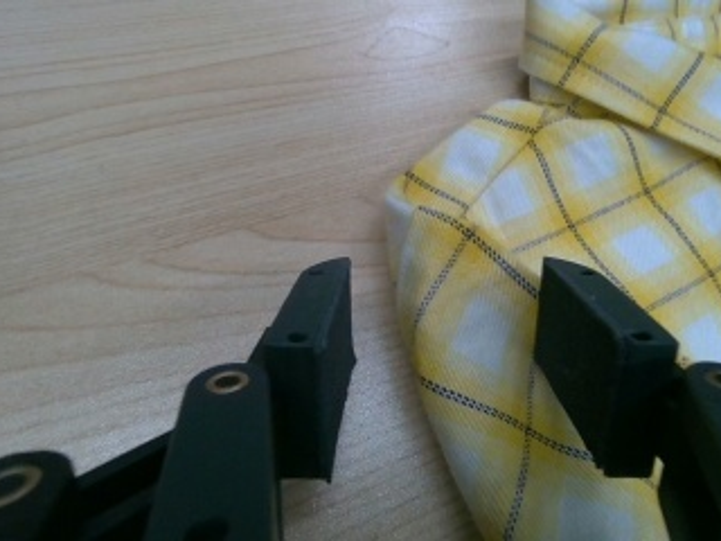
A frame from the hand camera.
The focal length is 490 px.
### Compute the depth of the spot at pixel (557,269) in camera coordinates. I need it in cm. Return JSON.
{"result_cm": 8.6}

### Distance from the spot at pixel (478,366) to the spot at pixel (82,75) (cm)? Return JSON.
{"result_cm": 13.0}

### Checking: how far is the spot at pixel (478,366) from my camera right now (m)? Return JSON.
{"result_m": 0.089}

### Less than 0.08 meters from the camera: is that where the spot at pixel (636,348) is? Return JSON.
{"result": true}

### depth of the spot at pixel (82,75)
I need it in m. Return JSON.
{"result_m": 0.138}

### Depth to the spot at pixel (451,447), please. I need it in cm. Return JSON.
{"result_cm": 9.4}

